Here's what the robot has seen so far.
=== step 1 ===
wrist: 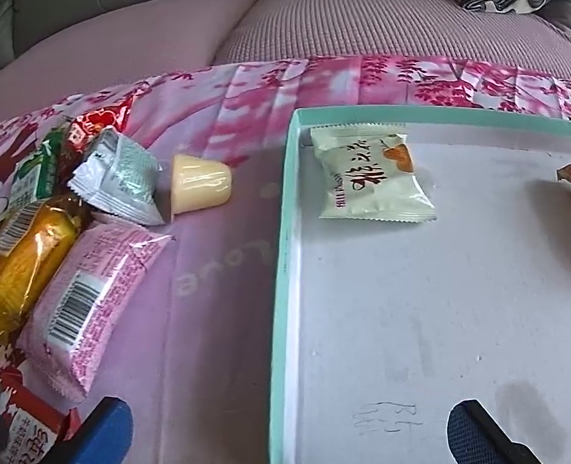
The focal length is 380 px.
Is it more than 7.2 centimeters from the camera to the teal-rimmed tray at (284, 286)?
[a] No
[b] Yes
b
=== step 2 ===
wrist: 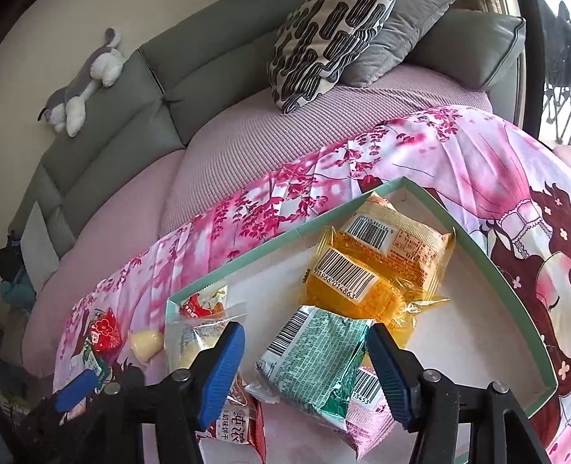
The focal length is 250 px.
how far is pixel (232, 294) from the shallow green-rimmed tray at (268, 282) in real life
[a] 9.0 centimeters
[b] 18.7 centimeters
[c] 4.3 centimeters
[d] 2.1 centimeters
c
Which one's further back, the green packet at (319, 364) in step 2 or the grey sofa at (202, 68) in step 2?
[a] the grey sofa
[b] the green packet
a
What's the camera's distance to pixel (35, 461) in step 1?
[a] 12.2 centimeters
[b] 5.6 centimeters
a
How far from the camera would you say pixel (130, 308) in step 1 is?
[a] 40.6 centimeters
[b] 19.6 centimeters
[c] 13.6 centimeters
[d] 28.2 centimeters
b
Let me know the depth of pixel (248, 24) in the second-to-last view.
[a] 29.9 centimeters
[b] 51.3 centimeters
b
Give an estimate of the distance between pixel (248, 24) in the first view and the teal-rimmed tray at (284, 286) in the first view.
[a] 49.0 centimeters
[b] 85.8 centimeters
a
